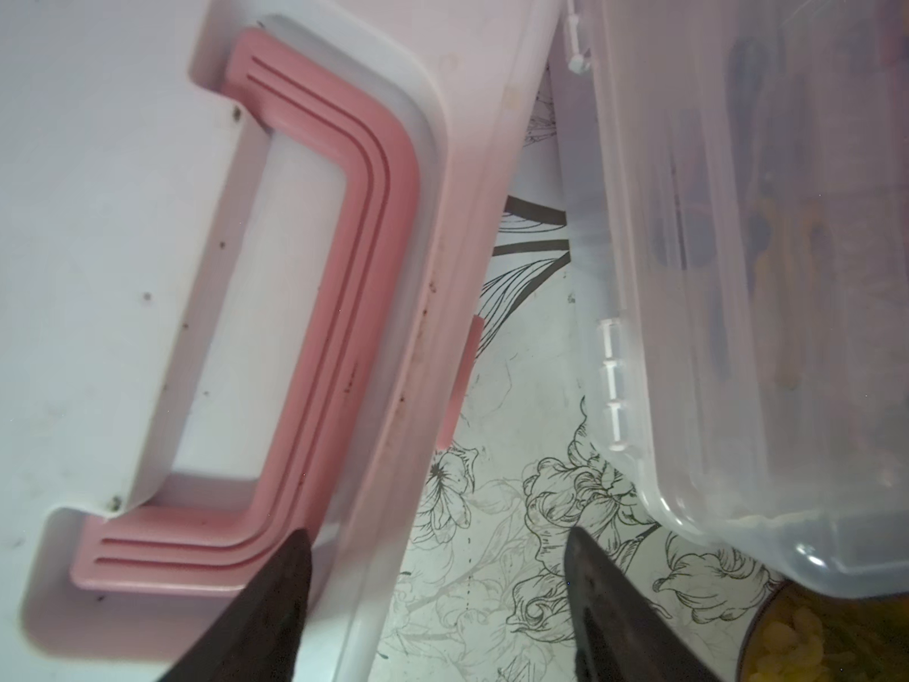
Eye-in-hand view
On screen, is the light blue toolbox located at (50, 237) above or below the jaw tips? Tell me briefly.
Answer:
The light blue toolbox located at (50, 237) appears above the jaw tips in the picture.
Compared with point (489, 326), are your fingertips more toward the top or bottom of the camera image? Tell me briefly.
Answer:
The fingertips are closer to the bottom edge than point (489, 326).
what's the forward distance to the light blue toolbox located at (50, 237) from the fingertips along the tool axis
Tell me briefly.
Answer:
2.0 cm or so.
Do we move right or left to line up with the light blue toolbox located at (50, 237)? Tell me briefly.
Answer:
My answer: left.
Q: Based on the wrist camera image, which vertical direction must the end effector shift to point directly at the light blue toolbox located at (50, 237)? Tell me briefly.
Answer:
Up, as the camera sees it.
